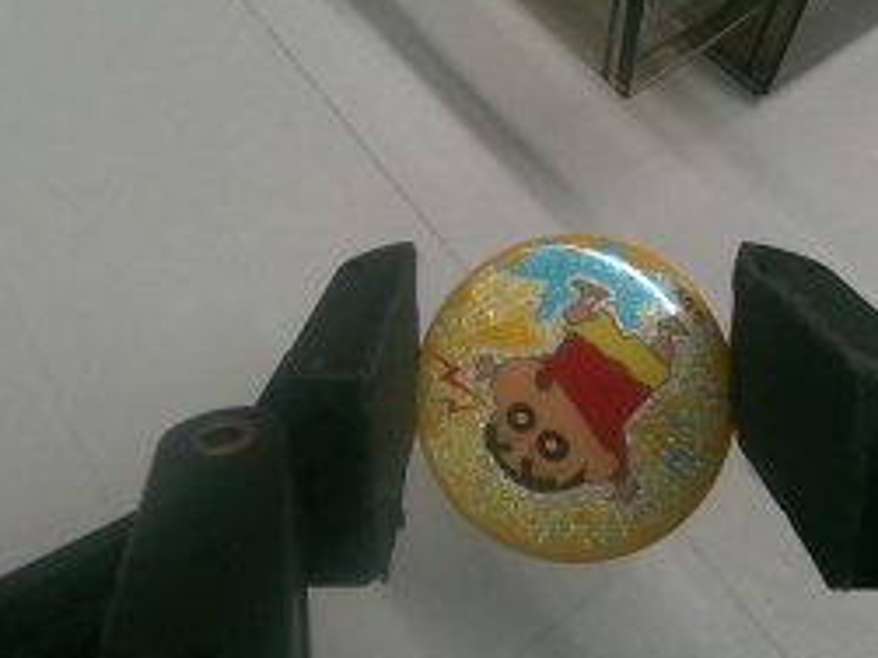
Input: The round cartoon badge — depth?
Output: 0.084 metres
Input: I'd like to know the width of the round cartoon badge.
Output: 0.035 metres
